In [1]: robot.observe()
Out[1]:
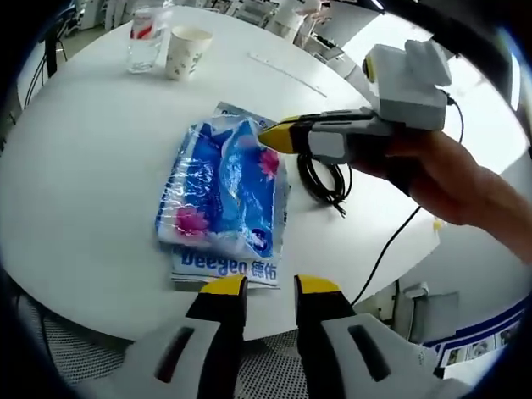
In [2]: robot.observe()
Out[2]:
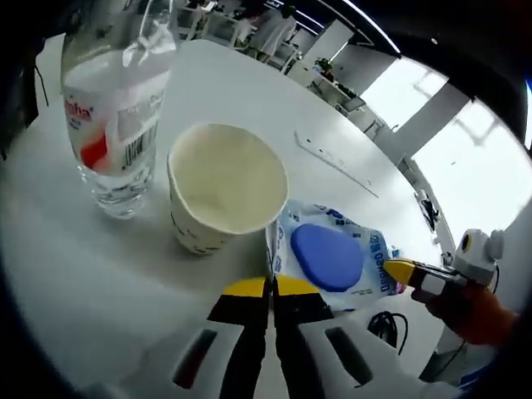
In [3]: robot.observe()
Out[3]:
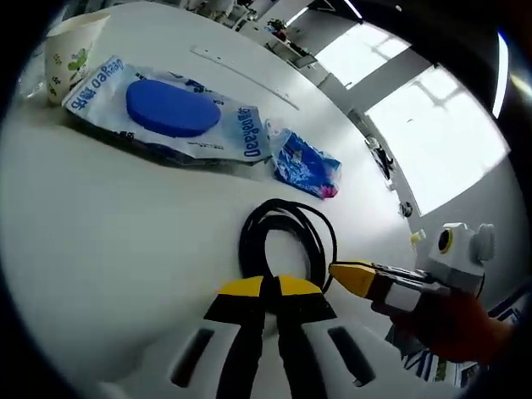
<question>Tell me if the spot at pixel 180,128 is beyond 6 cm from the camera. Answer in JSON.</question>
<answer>{"answer": true}</answer>
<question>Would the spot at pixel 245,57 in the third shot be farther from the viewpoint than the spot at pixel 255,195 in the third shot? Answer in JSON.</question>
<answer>{"answer": true}</answer>
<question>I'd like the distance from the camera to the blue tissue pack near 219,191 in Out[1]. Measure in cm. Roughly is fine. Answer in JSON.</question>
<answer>{"answer_cm": 15}</answer>
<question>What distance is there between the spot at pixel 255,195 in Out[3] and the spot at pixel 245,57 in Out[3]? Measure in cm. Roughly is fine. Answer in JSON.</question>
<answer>{"answer_cm": 43}</answer>
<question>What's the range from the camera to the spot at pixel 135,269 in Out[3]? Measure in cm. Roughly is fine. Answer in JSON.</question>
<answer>{"answer_cm": 8}</answer>
